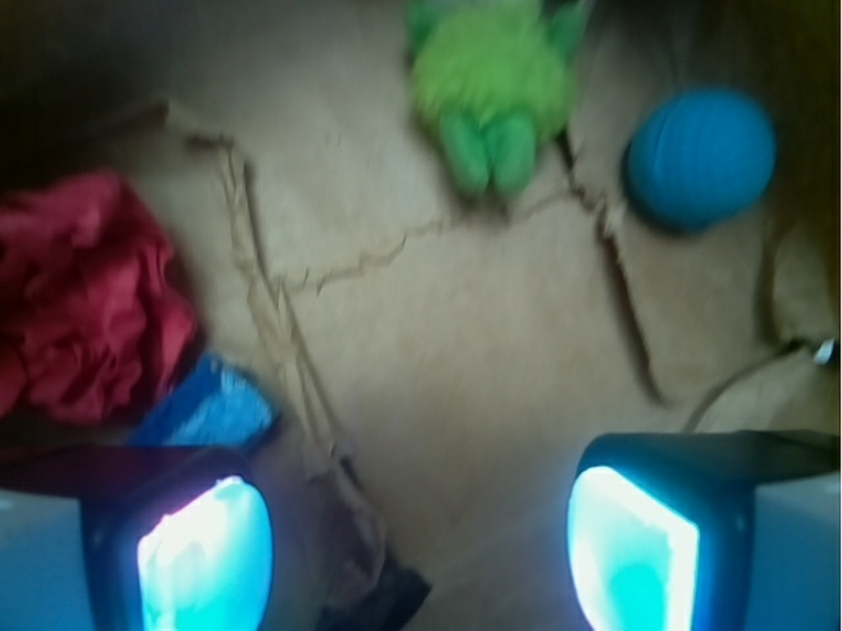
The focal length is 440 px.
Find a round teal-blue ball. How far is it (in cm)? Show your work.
Position in the image: (697, 157)
Opposite edges: (626, 195), (771, 122)
Size in the image = √((771 − 626)² + (195 − 122)²) = 162 px
Actual size ≈ 4.5 cm
Distance = focal length × actual size ÷ size in the image = 440 × 4.5 ÷ 162 = 12.2 cm
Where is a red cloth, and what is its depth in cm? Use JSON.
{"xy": [80, 309], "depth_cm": 8.4}
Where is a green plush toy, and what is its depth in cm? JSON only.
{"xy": [494, 86], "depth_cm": 10.8}
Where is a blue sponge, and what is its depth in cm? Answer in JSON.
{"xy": [212, 408], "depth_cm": 9.4}
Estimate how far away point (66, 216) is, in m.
0.07
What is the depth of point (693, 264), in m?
0.15
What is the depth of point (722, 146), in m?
0.12
